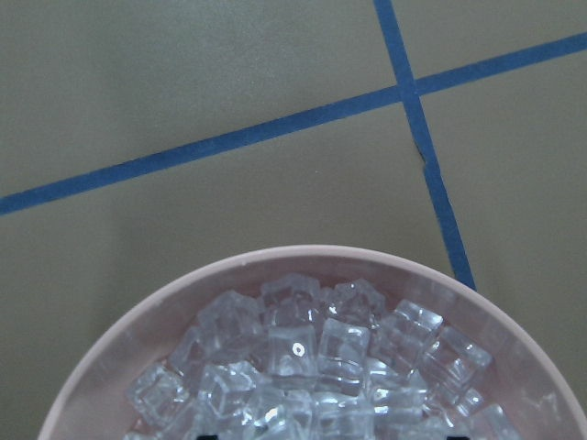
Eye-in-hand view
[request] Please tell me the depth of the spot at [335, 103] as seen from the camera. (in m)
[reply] about 0.246 m
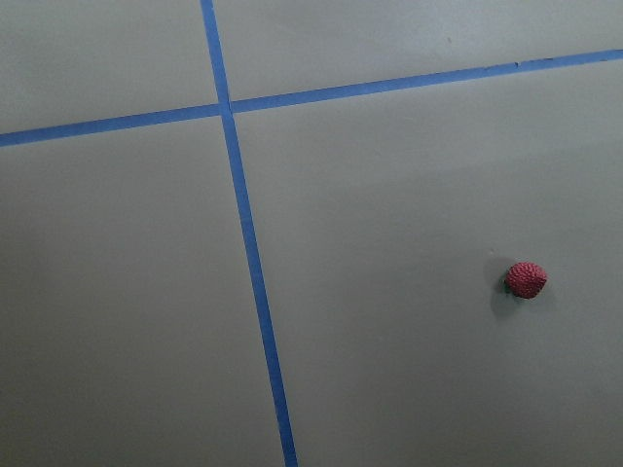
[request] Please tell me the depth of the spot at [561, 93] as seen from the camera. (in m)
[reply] about 0.414 m
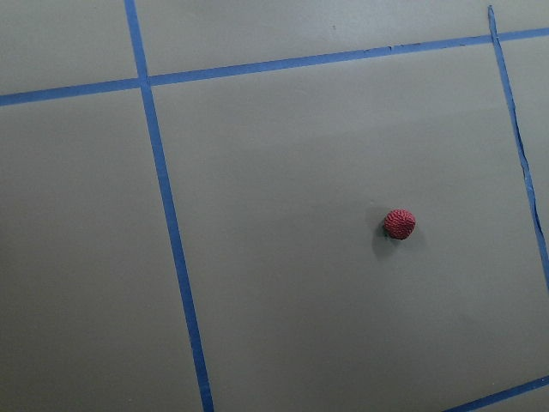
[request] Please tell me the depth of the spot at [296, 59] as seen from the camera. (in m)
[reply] about 0.416 m
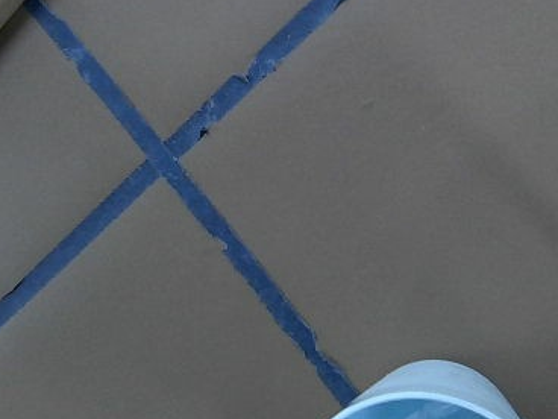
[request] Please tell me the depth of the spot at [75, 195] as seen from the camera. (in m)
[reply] about 0.309 m
